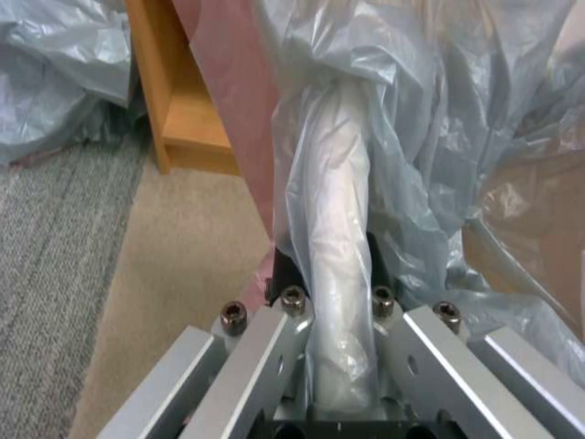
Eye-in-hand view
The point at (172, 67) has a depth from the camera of 18.9 in.
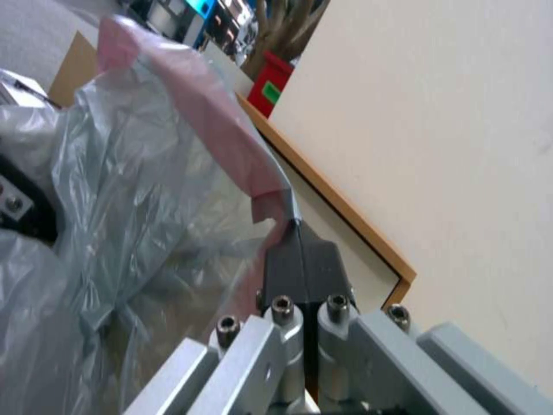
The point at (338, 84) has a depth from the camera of 28.0 in.
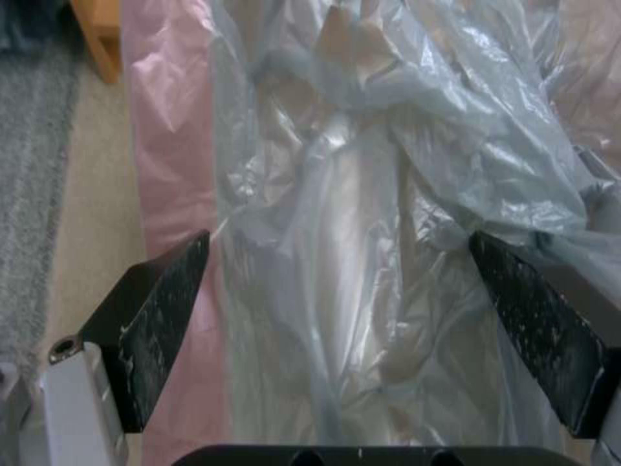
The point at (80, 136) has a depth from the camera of 14.8 in.
